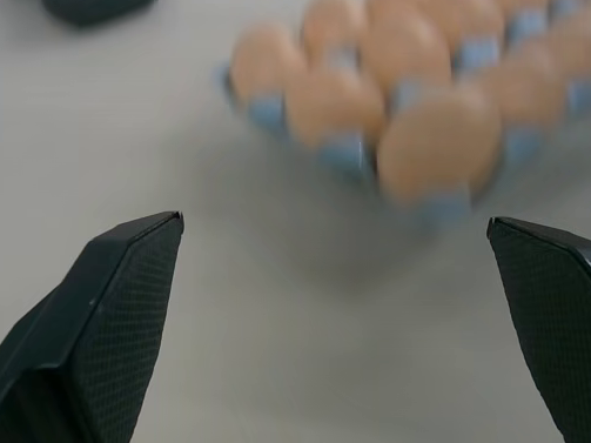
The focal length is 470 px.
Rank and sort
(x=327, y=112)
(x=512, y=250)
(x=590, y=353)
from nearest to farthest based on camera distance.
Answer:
(x=590, y=353)
(x=512, y=250)
(x=327, y=112)

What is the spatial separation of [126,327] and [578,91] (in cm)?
20.3

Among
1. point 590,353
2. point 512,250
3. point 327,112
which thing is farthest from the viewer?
point 327,112

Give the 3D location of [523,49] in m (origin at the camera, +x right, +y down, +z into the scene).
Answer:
(0.103, -0.078, 0.203)

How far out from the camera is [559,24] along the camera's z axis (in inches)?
8.47

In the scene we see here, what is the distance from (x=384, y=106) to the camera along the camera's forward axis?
0.628ft

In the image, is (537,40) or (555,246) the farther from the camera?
(537,40)

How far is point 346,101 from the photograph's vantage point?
0.597 ft

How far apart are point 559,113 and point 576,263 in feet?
0.449

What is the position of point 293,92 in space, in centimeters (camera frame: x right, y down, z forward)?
(-0.1, -5.3, 18.9)

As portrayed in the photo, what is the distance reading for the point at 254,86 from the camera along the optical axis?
0.691 ft

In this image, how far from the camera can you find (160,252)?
0.088 m

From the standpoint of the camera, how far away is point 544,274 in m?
0.080

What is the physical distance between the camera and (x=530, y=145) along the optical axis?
0.585 ft

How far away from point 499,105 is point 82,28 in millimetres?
357

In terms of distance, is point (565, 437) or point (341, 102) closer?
point (565, 437)

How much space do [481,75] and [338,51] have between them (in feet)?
0.217

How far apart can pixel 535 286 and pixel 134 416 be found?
0.072m

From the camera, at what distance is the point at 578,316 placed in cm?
7.0

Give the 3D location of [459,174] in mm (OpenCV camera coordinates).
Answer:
(58, -17, 162)

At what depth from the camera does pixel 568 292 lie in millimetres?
73

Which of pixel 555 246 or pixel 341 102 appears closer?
pixel 555 246

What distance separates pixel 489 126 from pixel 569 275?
0.103 metres
